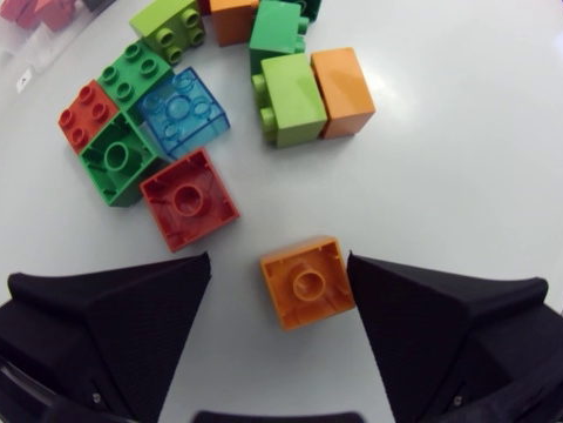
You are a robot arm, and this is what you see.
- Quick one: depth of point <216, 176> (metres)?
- ~0.099 metres.
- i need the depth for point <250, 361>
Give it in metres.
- ~0.122 metres.
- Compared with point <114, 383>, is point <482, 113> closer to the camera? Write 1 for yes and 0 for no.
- 0
